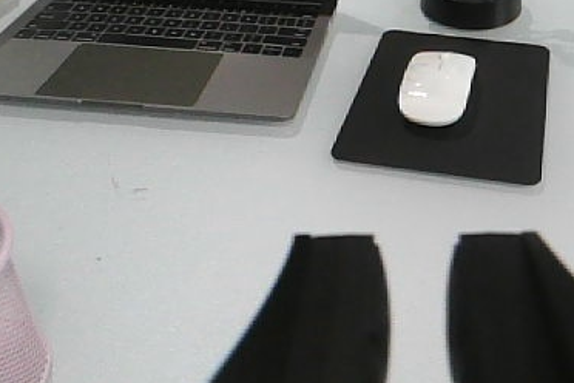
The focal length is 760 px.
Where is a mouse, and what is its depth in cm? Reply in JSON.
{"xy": [437, 81], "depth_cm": 64.2}
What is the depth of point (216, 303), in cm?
47.5
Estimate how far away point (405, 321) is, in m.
0.464
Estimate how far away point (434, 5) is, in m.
0.778
